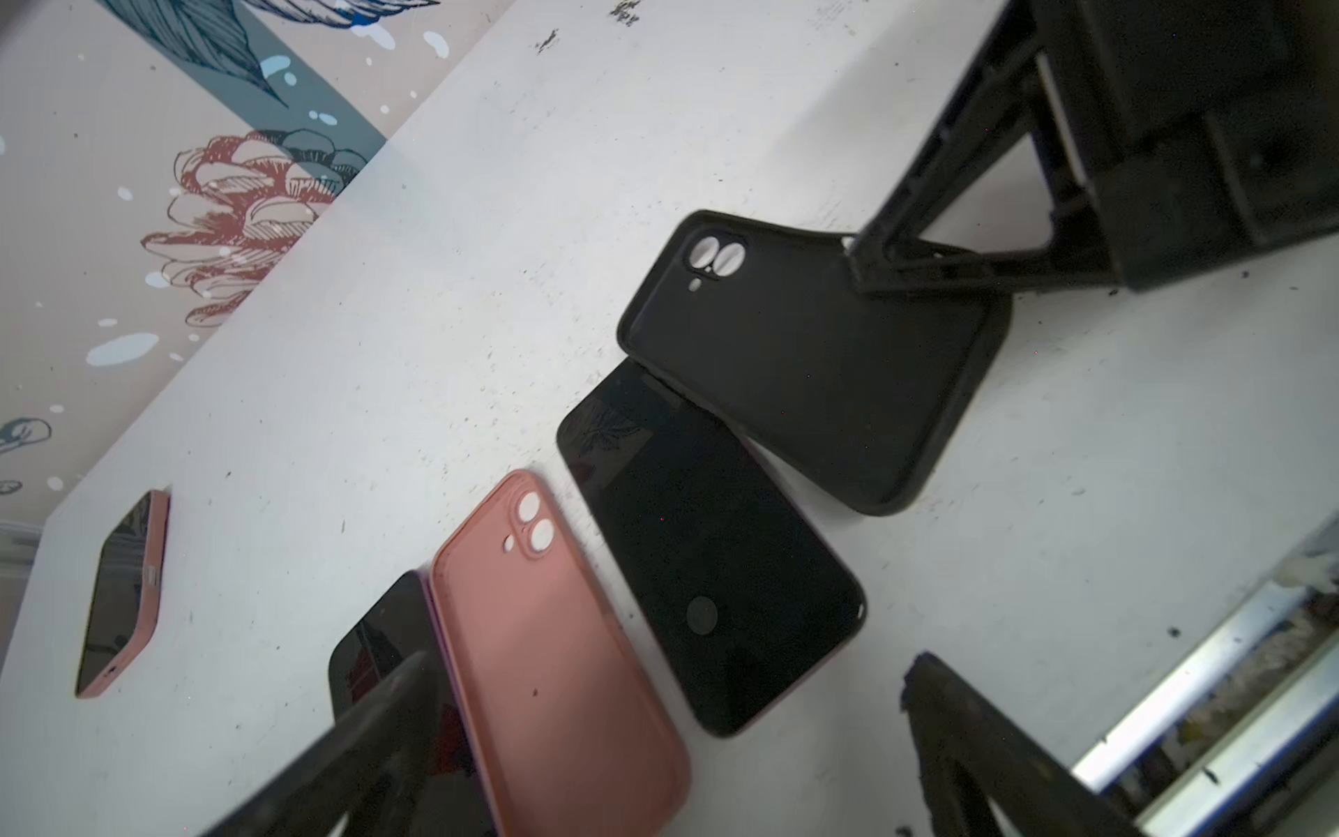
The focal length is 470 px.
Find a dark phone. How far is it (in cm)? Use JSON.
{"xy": [750, 602], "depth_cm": 17.0}
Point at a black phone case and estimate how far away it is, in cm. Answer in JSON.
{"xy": [844, 376], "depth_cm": 16.4}
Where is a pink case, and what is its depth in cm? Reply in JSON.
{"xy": [579, 748], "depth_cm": 17.8}
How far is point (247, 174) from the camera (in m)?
0.509
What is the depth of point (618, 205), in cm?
30.3
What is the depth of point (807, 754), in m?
0.148
